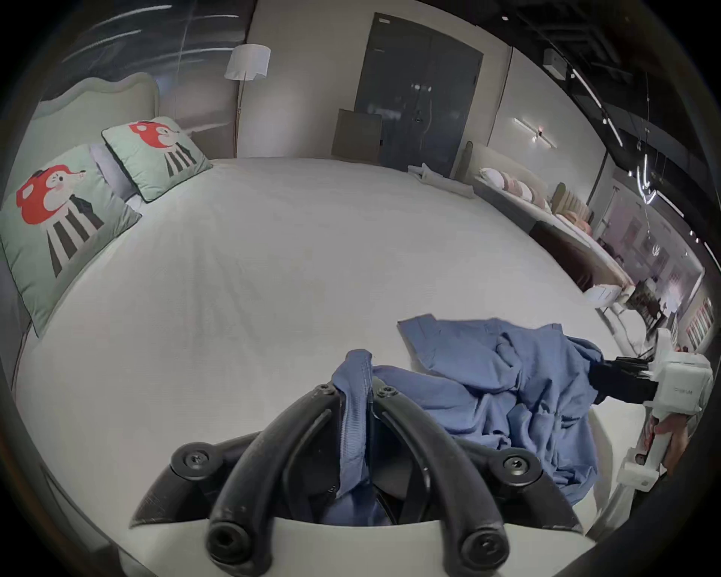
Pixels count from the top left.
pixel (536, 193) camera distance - 225.7 centimeters.
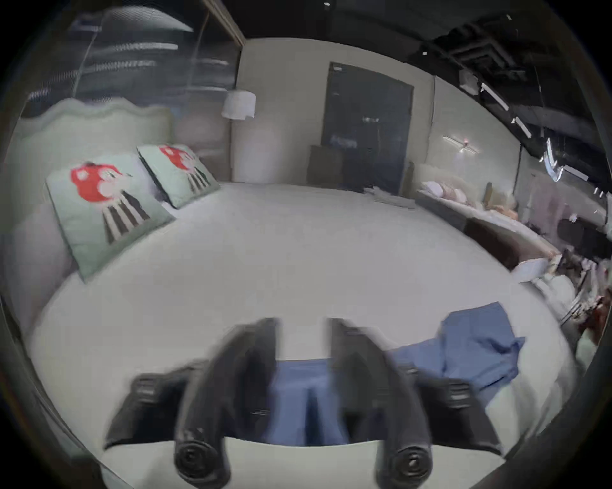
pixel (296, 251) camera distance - 46.8 centimeters.
